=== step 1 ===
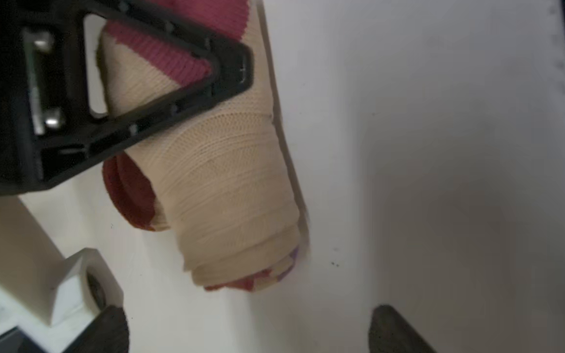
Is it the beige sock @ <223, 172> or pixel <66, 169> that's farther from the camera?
The beige sock @ <223, 172> is deeper.
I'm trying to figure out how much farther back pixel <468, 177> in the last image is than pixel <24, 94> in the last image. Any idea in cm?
Roughly 2.3 cm.
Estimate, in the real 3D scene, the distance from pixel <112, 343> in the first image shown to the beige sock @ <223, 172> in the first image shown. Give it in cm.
My estimate is 5.9 cm.
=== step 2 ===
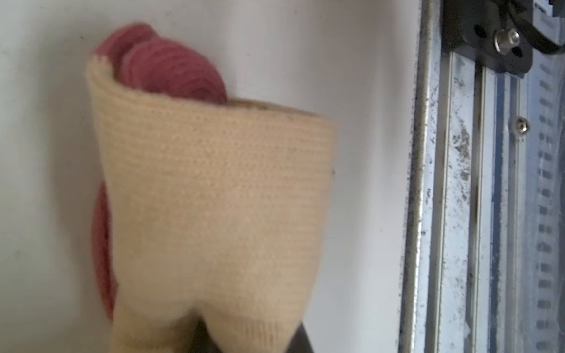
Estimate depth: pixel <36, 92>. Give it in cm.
Roughly 9.0 cm from the viewpoint.
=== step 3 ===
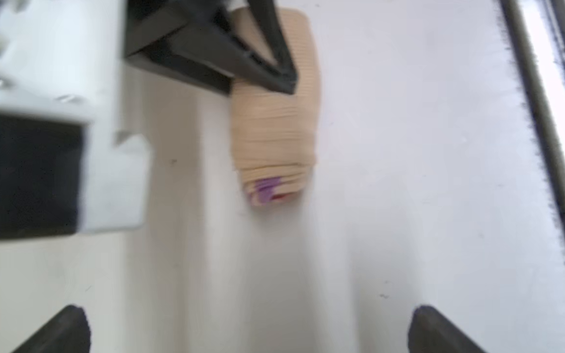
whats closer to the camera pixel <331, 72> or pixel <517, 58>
It looks like pixel <517, 58> is nearer.
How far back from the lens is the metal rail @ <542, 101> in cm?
Somewhere near 16.4 cm.
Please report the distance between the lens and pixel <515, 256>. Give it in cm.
Somewhere near 16.6 cm.
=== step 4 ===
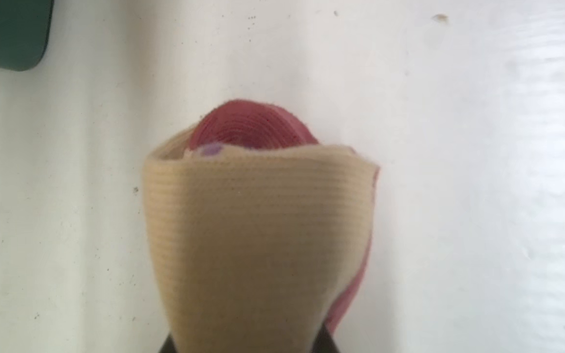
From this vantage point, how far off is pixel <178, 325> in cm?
7.1 cm, roughly.
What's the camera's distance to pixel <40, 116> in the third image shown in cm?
7.9 cm, roughly.
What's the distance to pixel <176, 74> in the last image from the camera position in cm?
18.4 cm or so.
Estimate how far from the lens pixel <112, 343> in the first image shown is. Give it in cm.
I'd say 8.5 cm.
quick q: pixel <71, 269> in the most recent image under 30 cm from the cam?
Yes
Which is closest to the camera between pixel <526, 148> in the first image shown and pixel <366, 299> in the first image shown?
Looks like pixel <526, 148> in the first image shown.
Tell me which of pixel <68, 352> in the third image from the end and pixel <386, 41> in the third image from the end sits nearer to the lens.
Pixel <68, 352> in the third image from the end is in front.
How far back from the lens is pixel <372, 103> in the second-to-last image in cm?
Approximately 19.4 cm.
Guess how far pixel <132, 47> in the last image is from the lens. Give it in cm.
Roughly 19.6 cm.
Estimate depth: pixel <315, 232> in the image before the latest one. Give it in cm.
20.2 cm from the camera.
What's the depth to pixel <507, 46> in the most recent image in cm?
Around 12.9 cm.
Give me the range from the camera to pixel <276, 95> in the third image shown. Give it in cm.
About 16.4 cm from the camera.
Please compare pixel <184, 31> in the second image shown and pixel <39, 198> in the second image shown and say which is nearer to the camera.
Pixel <39, 198> in the second image shown, I think.
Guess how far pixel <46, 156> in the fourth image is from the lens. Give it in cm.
Around 23.1 cm.
